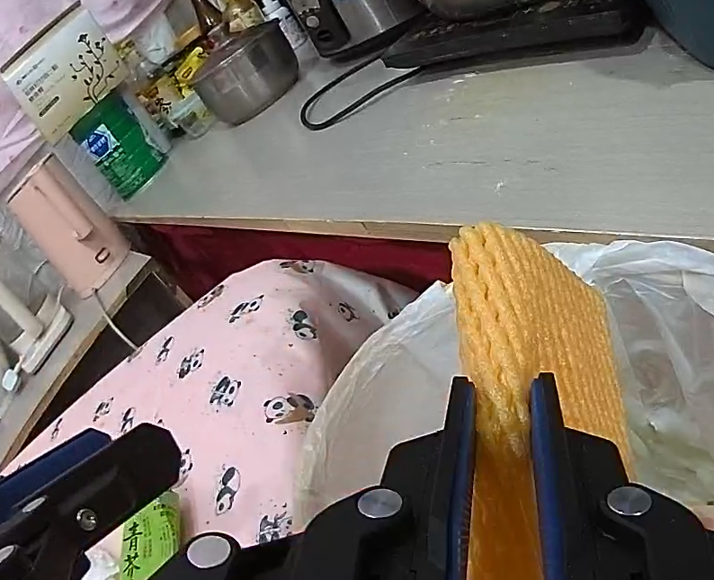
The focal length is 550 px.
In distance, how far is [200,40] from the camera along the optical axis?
3.625 feet

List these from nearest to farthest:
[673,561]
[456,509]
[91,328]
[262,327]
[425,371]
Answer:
[673,561] < [456,509] < [425,371] < [262,327] < [91,328]

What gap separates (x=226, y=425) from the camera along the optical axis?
387mm

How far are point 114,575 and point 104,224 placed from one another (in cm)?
73.8

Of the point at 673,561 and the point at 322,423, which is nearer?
the point at 673,561

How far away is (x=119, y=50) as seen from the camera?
3.209ft

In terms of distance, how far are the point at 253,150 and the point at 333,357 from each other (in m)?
0.40

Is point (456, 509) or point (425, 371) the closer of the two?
point (456, 509)

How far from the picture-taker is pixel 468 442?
97 mm

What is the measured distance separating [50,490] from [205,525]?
24.1 centimetres

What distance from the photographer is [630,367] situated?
0.30 m

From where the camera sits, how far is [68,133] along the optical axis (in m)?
0.95

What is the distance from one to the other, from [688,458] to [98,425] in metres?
0.54

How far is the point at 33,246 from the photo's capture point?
3.488 feet

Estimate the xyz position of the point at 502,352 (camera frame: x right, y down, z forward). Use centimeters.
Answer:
(3.3, 1.5, 12.3)

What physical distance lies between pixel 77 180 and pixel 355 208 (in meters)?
0.80

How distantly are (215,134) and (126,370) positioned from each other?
1.728 feet

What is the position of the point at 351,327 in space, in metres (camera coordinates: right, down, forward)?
(-0.006, 0.033, 0.489)

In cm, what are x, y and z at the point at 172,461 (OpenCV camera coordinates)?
(-5.5, 4.8, 14.9)

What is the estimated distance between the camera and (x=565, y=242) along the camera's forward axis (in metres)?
0.28

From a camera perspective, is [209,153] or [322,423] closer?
[322,423]

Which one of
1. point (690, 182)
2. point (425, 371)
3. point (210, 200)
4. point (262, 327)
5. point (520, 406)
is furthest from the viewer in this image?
point (210, 200)

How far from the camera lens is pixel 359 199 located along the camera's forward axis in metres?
0.44
